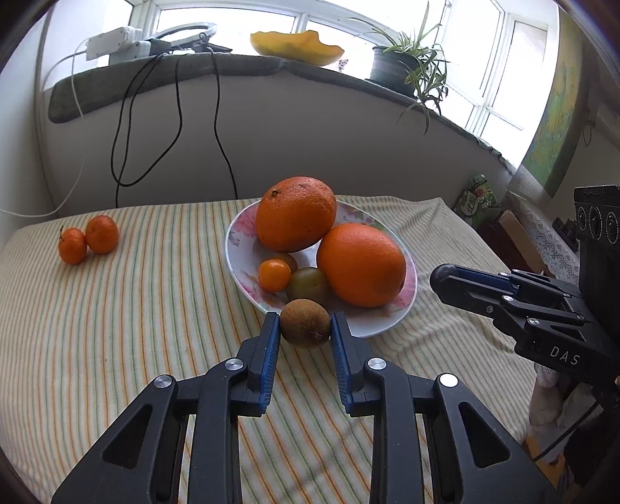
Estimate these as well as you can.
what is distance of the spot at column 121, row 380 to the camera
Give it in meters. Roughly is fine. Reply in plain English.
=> The estimated depth of the spot at column 121, row 380 from the camera is 0.11 m.
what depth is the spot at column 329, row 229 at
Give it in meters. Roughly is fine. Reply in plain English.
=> The camera sees the spot at column 329, row 229 at a depth of 0.20 m.
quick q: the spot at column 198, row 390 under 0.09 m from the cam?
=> Yes.
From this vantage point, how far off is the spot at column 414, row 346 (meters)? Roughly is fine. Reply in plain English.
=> The picture puts the spot at column 414, row 346 at a depth of 0.18 m.
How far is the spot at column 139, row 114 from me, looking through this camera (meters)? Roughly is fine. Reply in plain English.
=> The spot at column 139, row 114 is at a depth of 0.25 m.
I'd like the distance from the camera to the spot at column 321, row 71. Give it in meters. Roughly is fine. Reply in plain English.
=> The distance between the lens and the spot at column 321, row 71 is 0.32 m.
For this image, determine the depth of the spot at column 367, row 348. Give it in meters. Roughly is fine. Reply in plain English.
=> The depth of the spot at column 367, row 348 is 0.09 m.
